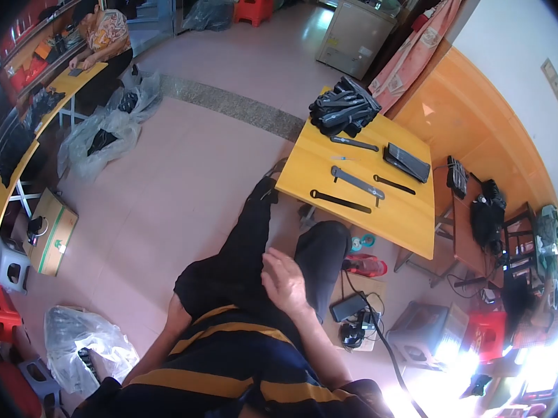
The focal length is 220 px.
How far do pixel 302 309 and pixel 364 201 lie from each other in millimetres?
376

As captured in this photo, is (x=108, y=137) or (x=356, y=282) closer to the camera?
(x=356, y=282)

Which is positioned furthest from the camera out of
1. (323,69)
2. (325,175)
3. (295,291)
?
(323,69)

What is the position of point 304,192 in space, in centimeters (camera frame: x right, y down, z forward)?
(7.2, -4.6, 59.9)

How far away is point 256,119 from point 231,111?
18.4 centimetres

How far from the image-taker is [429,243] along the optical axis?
0.617 m

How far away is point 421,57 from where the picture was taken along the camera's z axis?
0.599m

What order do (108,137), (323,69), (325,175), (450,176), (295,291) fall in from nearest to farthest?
1. (295,291)
2. (325,175)
3. (450,176)
4. (108,137)
5. (323,69)

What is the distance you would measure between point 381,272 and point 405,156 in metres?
0.512

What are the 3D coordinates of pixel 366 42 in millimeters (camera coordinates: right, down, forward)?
(766, -1501, 1378)

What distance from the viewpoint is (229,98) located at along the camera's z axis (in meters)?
1.342

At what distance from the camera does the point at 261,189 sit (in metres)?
0.882

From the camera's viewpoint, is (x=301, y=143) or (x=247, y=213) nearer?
(x=301, y=143)

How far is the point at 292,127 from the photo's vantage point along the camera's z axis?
4.422 feet

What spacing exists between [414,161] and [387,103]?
1.244ft

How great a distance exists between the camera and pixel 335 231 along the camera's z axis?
549 millimetres

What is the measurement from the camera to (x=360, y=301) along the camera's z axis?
2.485 feet

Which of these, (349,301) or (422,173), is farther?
(349,301)

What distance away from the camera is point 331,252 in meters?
0.530

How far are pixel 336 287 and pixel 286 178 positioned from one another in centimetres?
46.7

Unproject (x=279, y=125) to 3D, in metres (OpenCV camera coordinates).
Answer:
(-0.002, -0.542, 1.329)

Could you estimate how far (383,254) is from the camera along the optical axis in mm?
1118

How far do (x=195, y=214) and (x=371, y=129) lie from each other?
901 mm
